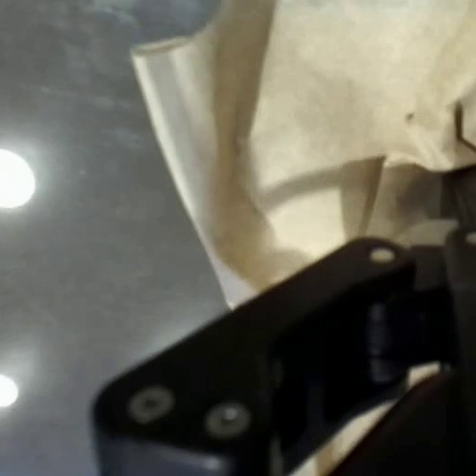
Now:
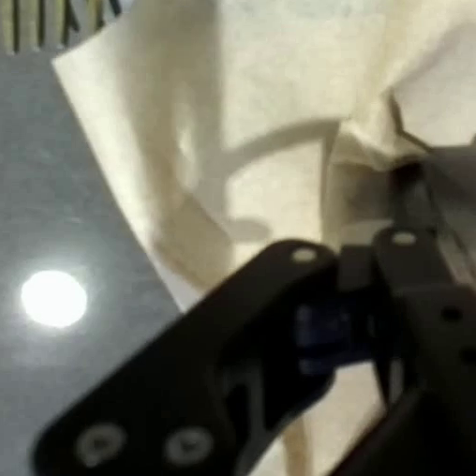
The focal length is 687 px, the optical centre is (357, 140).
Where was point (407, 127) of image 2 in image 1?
moved
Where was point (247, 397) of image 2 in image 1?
on the gripper
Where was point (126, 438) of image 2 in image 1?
on the gripper
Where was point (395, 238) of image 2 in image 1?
on the gripper
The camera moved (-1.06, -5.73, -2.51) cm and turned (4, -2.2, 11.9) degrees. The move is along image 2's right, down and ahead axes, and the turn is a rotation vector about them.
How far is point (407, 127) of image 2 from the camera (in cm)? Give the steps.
Same point in image 1: it moved, so can't triangulate
Depth by eye ≈ 16.2 cm
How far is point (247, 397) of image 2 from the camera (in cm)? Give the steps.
Same point in image 1: it moves with the camera, so can't triangulate
Depth by eye ≈ 9.9 cm
